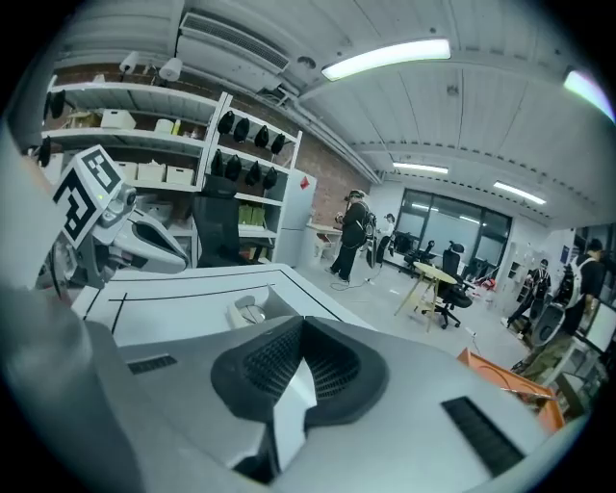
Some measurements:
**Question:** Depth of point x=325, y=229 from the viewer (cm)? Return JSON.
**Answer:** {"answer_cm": 282.4}

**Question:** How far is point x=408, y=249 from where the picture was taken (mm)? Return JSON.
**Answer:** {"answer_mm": 3996}

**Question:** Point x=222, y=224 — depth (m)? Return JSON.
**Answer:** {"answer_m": 1.088}

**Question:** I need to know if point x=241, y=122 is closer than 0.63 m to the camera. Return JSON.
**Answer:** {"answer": false}

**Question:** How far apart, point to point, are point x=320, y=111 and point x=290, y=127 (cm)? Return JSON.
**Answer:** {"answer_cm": 67.3}

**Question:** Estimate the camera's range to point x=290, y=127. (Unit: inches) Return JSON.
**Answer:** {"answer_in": 84.4}

